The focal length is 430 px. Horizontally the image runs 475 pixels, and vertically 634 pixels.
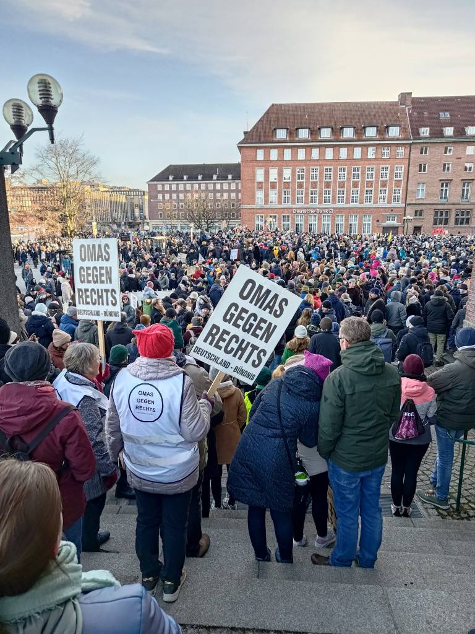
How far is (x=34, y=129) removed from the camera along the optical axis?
20.2 ft

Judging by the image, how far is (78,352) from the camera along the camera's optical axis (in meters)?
3.37

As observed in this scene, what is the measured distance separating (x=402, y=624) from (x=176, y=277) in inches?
629

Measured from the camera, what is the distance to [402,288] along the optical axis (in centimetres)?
1249

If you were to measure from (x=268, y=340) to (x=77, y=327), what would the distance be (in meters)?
4.52

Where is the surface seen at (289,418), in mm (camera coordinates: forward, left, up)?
(2924, -351, -691)

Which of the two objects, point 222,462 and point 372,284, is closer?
point 222,462

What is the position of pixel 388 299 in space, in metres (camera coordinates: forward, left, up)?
(12.34, -4.32, 0.51)

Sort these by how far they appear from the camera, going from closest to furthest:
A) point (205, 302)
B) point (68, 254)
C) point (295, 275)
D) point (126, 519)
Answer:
1. point (126, 519)
2. point (205, 302)
3. point (295, 275)
4. point (68, 254)

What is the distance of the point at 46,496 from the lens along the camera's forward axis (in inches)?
44.3

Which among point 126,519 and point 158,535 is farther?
point 126,519

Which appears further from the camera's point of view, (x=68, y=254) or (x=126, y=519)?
(x=68, y=254)

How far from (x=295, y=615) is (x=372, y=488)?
1086mm

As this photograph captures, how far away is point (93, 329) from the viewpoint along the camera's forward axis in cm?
669

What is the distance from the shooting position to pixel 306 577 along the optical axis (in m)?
2.94

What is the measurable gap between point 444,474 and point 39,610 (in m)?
4.35

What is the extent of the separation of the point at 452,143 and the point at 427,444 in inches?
2519

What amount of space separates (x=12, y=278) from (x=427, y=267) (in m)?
14.7

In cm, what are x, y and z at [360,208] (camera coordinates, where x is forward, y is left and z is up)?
(6031, -1729, 1512)

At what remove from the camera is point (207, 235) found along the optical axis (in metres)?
39.0

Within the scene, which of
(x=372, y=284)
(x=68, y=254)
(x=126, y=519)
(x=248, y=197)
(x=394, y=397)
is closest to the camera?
(x=394, y=397)

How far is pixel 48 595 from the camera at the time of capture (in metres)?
1.13

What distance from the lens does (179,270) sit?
58.9 ft
